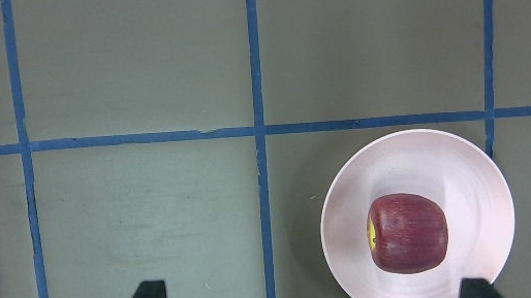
To nudge the dark red apple with the gripper, which way should the gripper head, right or left, from the camera's view? -> Right
To line up the gripper with the dark red apple, which way, left or right, should the dark red apple be moved in the camera's view? -> Left
Is the bowl @ <435, 165> more or less of a hazard to an arm working on the left side of the view than to one on the right? -> Less
